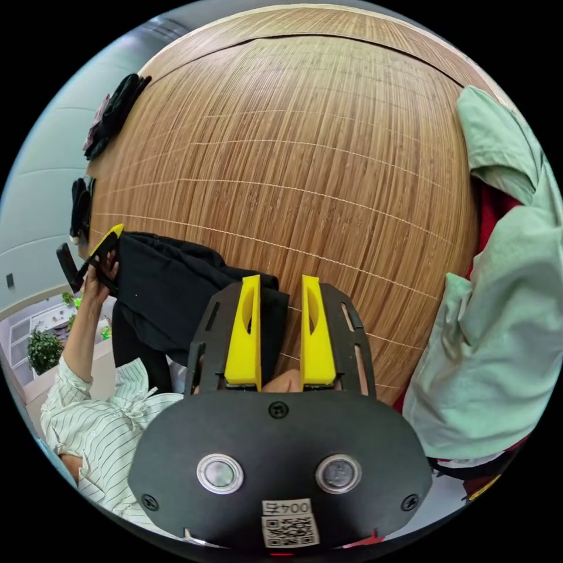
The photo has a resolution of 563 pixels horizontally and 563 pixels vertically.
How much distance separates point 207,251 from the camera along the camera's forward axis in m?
0.21

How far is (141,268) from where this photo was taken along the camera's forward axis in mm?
237

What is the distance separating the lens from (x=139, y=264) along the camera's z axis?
237mm
